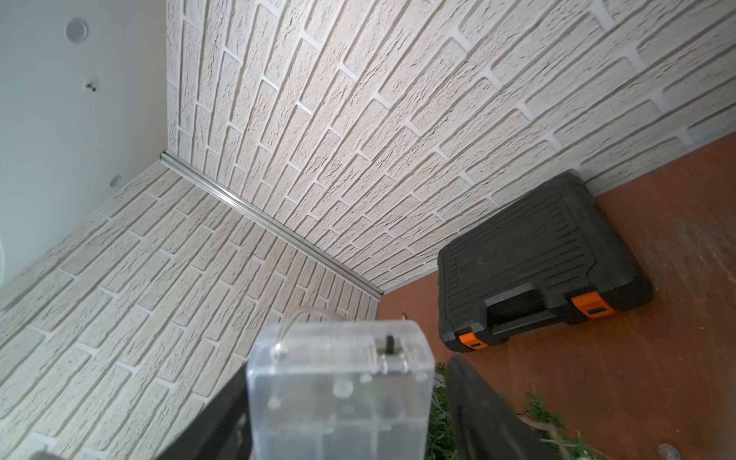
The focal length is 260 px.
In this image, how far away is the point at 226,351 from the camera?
0.748m

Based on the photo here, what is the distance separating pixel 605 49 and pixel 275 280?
3.145ft

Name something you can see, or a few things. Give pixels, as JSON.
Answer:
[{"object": "string light", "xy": [339, 391]}]

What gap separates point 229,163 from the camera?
32.89 inches

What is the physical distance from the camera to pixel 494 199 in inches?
25.20

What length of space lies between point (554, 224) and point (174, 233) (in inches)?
39.91

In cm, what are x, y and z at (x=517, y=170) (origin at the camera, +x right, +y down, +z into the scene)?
(36.6, -11.6, 57.9)

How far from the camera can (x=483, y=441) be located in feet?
0.235

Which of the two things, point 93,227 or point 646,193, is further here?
point 93,227

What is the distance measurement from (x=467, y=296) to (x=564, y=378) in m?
0.206

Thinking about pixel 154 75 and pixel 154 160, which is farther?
pixel 154 160

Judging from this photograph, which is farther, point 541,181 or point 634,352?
point 541,181

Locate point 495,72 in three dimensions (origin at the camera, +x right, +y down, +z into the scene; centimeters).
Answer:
(25.6, -26.0, 46.9)

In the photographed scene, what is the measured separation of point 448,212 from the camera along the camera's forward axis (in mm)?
709

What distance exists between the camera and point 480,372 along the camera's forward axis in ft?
0.283

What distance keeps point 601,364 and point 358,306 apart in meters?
0.744

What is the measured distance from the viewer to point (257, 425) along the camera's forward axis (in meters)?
0.070

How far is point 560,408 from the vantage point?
413 mm
